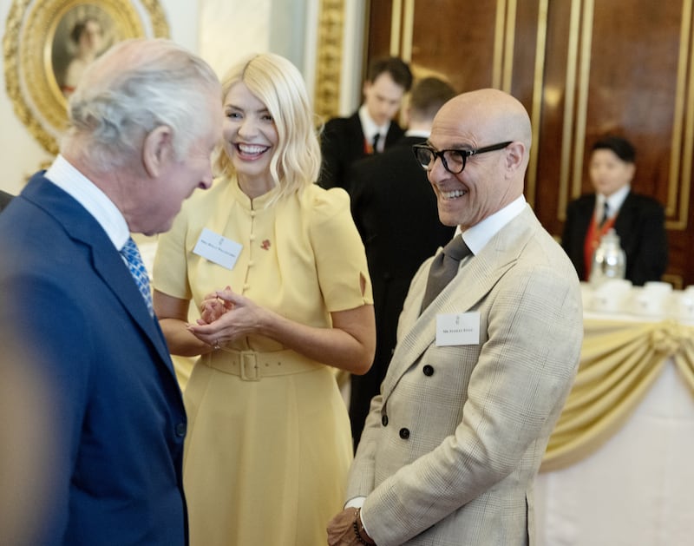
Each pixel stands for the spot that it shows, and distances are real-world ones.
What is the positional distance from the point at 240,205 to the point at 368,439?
0.65 metres

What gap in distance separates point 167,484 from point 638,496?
246 centimetres

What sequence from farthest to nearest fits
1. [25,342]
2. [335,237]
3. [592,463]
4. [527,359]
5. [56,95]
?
[56,95]
[592,463]
[335,237]
[527,359]
[25,342]

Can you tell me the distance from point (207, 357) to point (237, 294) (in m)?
0.31

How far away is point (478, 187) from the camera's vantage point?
5.61 ft

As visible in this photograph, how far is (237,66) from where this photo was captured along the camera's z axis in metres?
2.10

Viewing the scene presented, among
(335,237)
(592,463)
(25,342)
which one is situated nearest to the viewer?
(25,342)

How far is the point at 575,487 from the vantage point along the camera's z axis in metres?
3.45

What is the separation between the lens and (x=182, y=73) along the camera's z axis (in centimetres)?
128

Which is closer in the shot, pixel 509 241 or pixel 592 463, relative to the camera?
pixel 509 241

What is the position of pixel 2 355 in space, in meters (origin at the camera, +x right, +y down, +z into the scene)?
(-0.42, 0.10, 1.08)

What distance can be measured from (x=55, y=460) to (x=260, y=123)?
44.9 inches

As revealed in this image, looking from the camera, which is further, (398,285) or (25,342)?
(398,285)

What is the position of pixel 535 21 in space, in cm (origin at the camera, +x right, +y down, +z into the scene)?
(123, -164, 588)

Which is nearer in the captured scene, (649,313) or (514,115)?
(514,115)

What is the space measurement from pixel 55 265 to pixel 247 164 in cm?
99

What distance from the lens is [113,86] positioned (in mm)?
1249

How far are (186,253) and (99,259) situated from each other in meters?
0.93

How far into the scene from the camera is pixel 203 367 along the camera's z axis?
2141 millimetres

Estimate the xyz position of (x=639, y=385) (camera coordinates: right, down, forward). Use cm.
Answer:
(108, 42, 333)

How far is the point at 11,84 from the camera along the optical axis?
221 inches

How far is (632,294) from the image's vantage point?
3.76 metres

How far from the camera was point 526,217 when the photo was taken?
1.72 m
